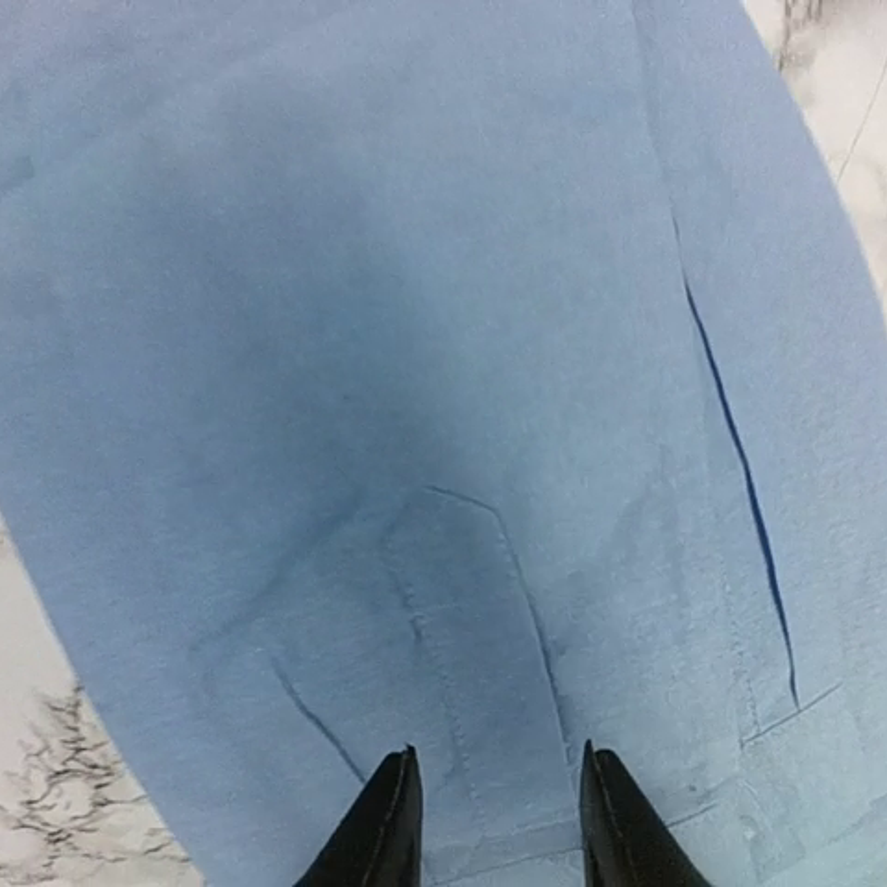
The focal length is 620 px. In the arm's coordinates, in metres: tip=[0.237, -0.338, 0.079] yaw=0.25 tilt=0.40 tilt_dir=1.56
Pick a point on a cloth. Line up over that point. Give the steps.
Cloth: at (420, 355)
Going straight down, the gripper lands at: (475, 655)
Gap right in the picture: about -0.013 m
Gap up in the picture: about 0.075 m
Picture right, in the arm's axes = (cos(yaw), sin(yaw)) = (cos(0.25), sin(0.25)) = (0.969, 0.247)
Picture up, in the arm's axes = (-sin(yaw), cos(yaw)) = (-0.247, 0.969)
Move = gap right * picture right + gap up * picture up = -0.013 * (0.969, 0.247) + 0.075 * (-0.247, 0.969) = (-0.031, 0.069) m
New position = tip + move = (0.237, -0.338) + (-0.031, 0.069) = (0.206, -0.269) m
Distance to move = sqrt((-0.031)^2 + 0.069^2) = 0.076 m
Lined up before the move (within 0.02 m)? 0.076 >= 0.02, so no
